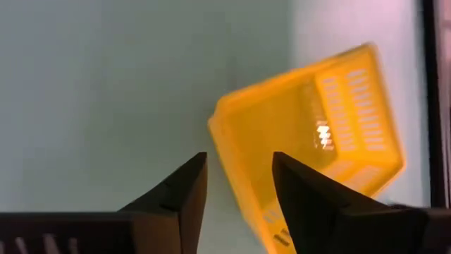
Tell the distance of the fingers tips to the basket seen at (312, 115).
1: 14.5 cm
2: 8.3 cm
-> 1
